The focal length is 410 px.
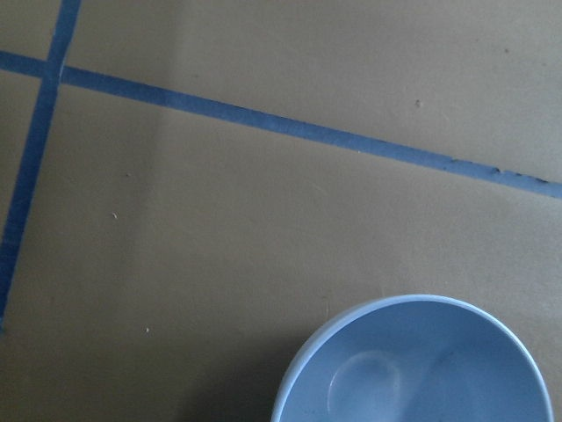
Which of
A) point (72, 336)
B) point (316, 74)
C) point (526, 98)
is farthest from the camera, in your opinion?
point (526, 98)

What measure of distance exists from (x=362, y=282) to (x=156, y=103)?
0.16m

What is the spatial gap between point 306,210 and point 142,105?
0.11 metres

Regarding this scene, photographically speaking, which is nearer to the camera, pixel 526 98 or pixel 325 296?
pixel 325 296

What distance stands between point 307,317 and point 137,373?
97mm

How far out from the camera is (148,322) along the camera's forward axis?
22.1 centimetres

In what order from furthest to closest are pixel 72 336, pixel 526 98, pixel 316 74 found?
1. pixel 526 98
2. pixel 316 74
3. pixel 72 336

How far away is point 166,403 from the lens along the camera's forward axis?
0.22 metres

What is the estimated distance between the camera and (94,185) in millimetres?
220

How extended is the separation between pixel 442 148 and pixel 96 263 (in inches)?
8.37

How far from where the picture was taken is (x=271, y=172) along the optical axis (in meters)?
0.23

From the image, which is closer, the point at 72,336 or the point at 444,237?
the point at 72,336

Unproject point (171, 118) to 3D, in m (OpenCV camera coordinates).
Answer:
(-0.061, -0.053, 0.228)

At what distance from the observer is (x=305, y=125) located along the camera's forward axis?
9.42 inches

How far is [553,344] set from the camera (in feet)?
0.85

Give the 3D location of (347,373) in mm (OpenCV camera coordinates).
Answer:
(36, 87, 221)

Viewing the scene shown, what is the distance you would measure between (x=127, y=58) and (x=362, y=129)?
14.0 centimetres

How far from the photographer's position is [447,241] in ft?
0.82

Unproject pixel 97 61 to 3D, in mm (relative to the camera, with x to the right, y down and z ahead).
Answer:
(-100, -83, 223)

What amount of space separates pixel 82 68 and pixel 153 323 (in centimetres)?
14.4

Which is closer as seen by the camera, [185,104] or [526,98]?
[185,104]

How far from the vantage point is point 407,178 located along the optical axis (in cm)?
24.8

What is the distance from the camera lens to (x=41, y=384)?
211 millimetres
